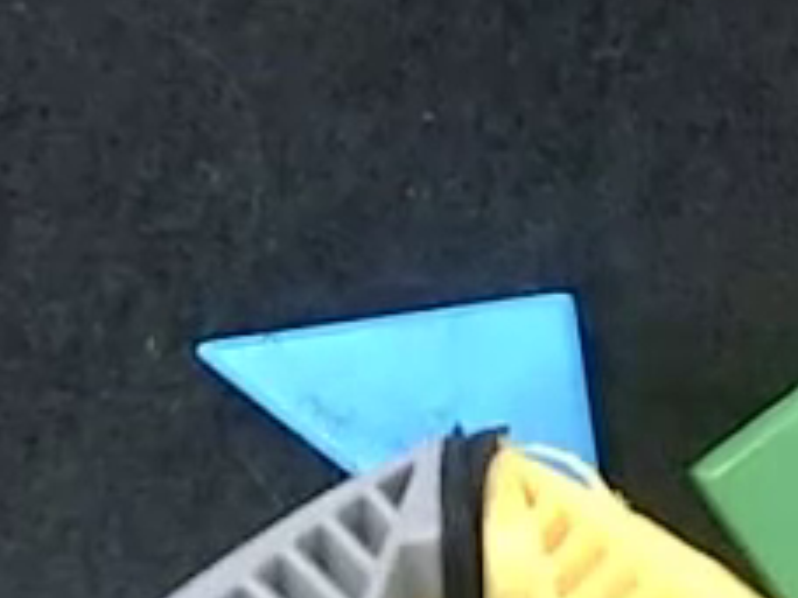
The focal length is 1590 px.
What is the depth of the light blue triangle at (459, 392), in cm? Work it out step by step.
Physical size ≈ 2.8 cm
Edge pixels: (273, 418), (585, 375)
Apparent size = sqrt((585 - 273)^2 + (418 - 375)^2) = 315 px
Distance from the camera = focal length * physical size / apparent size = 1590 * 2.8 / 315 = 14.1 cm
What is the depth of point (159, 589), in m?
0.14
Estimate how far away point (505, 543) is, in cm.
11.1
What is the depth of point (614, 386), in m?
0.15
